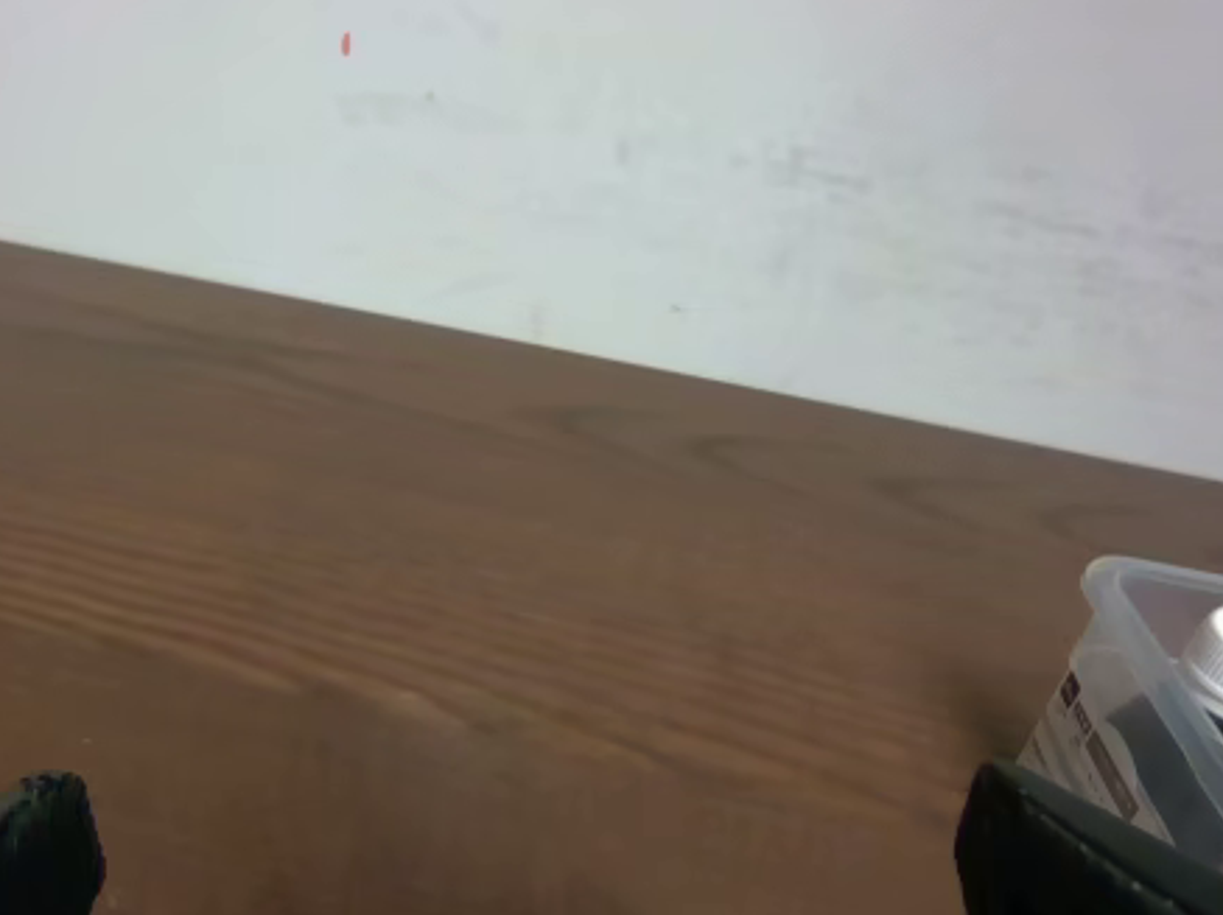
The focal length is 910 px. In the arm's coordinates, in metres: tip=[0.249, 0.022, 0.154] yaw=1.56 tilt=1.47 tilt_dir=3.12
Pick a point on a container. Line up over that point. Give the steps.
Container: at (1126, 740)
Spot straight below the gripper: below the picture
Gap right in the picture ≈ 0.198 m
Gap up in the picture ≈ 0.123 m
Picture right, in the arm's axes = (cos(yaw), sin(yaw)) = (cos(1.56), sin(1.56)) = (0.011, 1.000)
Picture up, in the arm's axes = (-sin(yaw), cos(yaw)) = (-1.000, 0.011)
Move = gap right * picture right + gap up * picture up = 0.198 * (0.011, 1.000) + 0.123 * (-1.000, 0.011) = (-0.121, 0.199) m
New position = tip + move = (0.249, 0.022) + (-0.121, 0.199) = (0.128, 0.221) m
Distance to move = sqrt((-0.121)^2 + 0.199^2) = 0.233 m
Lined up to begin with (within 0.02 m)? 0.233 >= 0.02, so no
